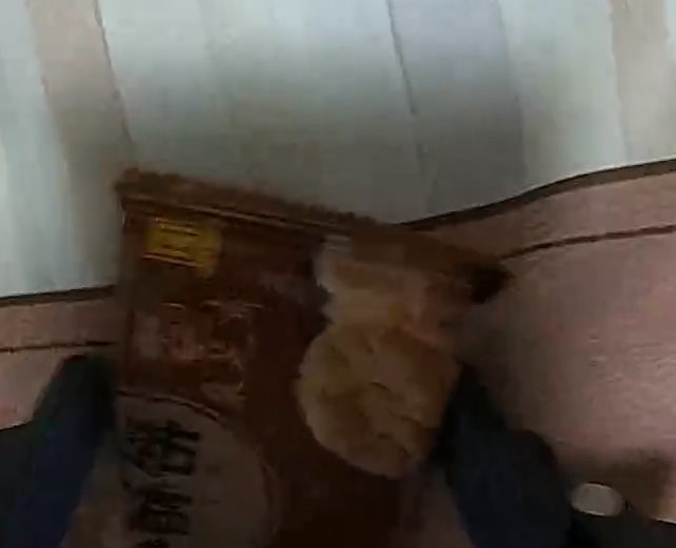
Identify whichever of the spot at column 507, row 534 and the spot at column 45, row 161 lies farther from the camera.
Looks like the spot at column 45, row 161.
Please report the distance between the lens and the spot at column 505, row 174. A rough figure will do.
It's 109 millimetres away.
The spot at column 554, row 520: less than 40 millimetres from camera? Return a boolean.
False
